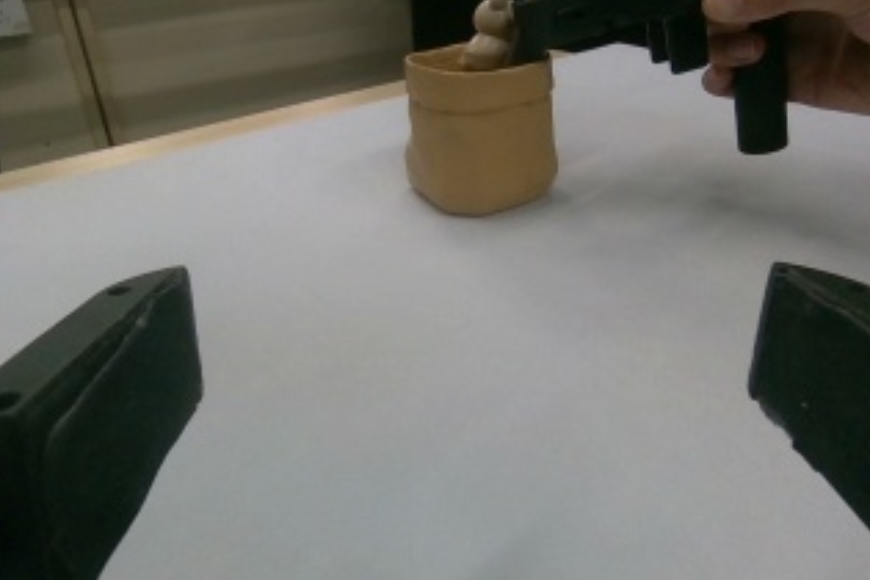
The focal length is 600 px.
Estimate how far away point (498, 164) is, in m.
0.310
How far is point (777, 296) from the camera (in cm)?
8.6
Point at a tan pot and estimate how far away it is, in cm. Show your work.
Pixel: (481, 147)
Opposite edges: (481, 73), (481, 214)
Size in pixels = 214 - 73 = 141 px
Physical size ~ 7.3 cm
Depth = focal length * physical size / size in pixels = 600 * 7.3 / 141 = 31.1 cm
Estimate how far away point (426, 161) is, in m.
0.318
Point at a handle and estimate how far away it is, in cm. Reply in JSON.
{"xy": [760, 78], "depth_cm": 29.6}
